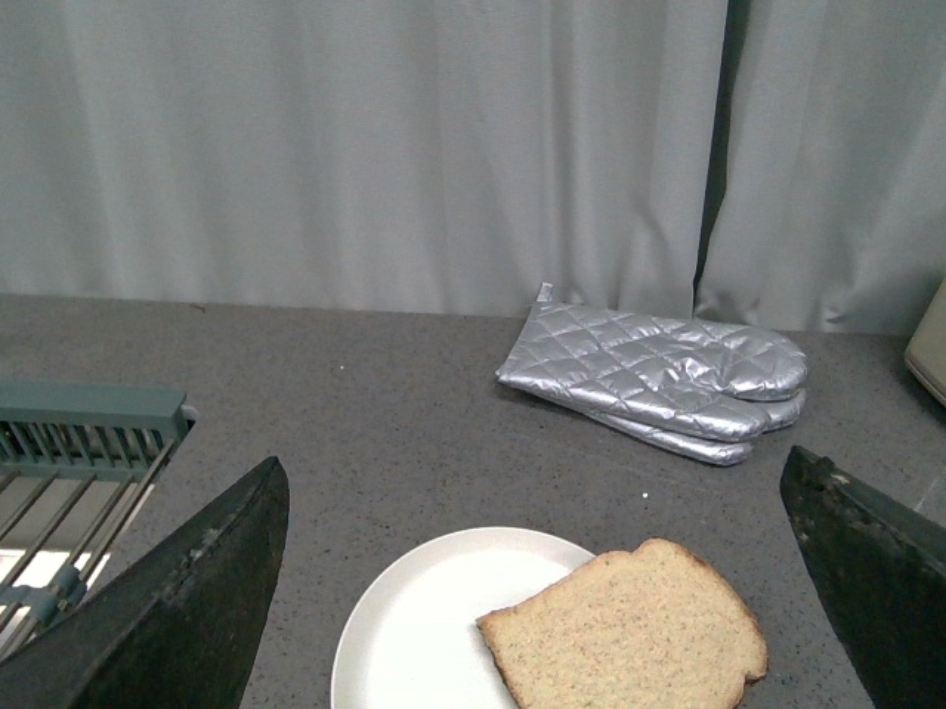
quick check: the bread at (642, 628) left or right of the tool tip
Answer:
right
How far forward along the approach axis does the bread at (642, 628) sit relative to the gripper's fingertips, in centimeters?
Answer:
about 12.8 cm
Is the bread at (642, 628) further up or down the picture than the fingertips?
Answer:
down
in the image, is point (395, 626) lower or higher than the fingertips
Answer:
lower
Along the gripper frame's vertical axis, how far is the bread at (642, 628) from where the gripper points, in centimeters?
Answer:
22.1 cm down
